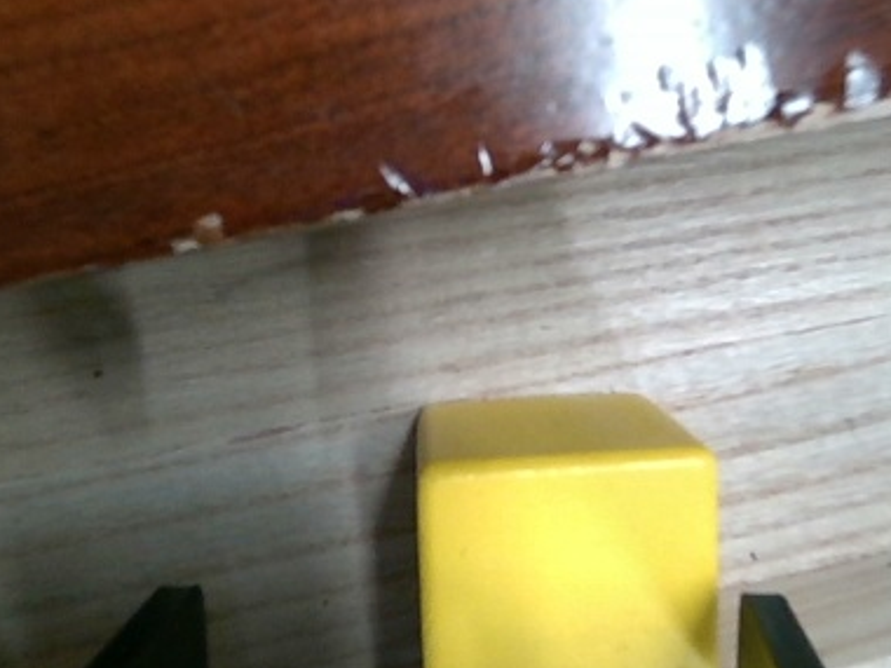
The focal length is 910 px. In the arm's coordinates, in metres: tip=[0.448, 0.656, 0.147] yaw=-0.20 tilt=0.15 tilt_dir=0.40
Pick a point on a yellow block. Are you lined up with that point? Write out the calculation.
Yellow block: at (568, 568)
Where the gripper would land: (480, 615)
Error right in the picture: about 0.013 m
Error up in the picture: about 0.014 m
Picture right, in the arm's axes = (cos(yaw), sin(yaw)) = (cos(-0.20), sin(-0.20)) = (0.980, -0.199)
Picture up, in the arm's axes = (-sin(yaw), cos(yaw)) = (0.199, 0.980)
Move = error right * picture right + error up * picture up = 0.013 * (0.980, -0.199) + 0.014 * (0.199, 0.980) = (0.016, 0.011) m
Goal = tip + move = (0.448, 0.656) + (0.016, 0.011) = (0.464, 0.667) m
Distance to move = sqrt(0.016^2 + 0.011^2) = 0.019 m
Lined up (within 0.02 m)? 0.019 < 0.02, so yes
